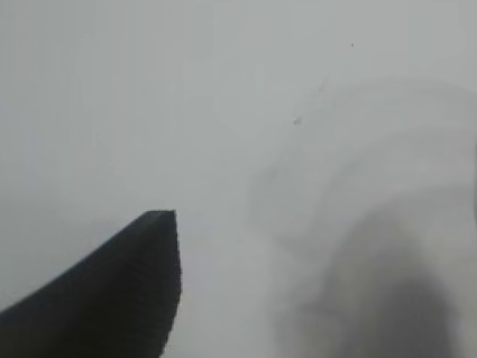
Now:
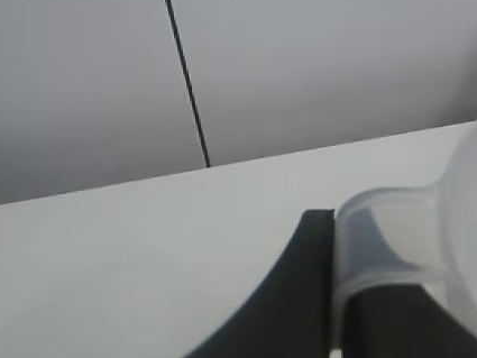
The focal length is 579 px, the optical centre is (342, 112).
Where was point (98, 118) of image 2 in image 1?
out of view
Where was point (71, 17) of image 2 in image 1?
out of view
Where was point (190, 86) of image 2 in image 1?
out of view
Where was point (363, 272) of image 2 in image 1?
on the gripper
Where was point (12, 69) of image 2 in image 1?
out of view
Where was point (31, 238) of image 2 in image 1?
out of view
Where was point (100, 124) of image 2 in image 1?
out of view
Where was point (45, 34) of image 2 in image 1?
out of view
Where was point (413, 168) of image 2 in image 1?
out of view
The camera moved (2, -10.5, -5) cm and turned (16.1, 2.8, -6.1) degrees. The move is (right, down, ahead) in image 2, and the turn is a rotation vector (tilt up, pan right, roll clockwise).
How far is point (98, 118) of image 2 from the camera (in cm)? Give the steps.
In image 1: out of view, so can't triangulate
Estimated depth: about 44.8 cm
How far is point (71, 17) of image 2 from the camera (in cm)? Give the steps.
In image 1: out of view, so can't triangulate
Estimated depth: about 40.2 cm
